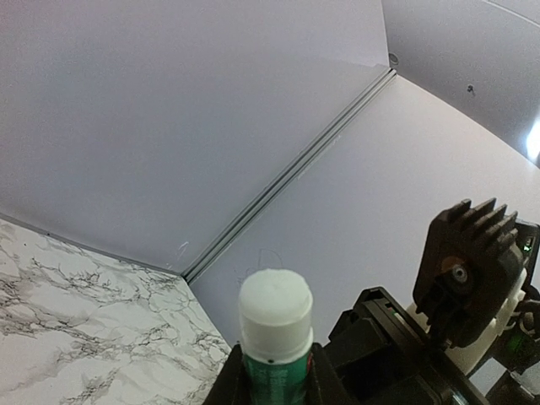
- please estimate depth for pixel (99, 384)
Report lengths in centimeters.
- 28.3 centimeters
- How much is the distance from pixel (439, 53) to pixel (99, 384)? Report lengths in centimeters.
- 245.6 centimeters
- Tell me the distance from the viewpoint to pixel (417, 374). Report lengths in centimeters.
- 10.8 centimeters
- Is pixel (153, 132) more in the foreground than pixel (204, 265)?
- yes
